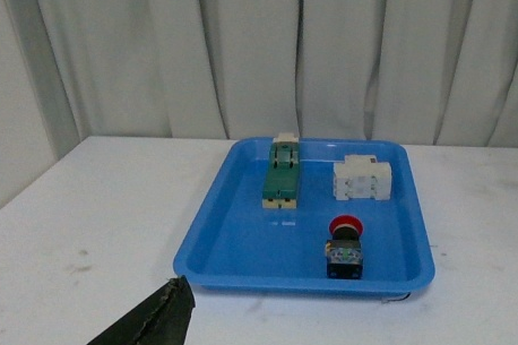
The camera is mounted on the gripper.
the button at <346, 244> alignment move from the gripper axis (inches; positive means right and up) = 0.5, -8.7
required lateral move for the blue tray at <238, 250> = left
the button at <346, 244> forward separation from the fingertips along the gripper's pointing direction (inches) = 12.0
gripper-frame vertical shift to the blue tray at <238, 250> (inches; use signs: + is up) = -9.9
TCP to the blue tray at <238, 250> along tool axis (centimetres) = 33.5
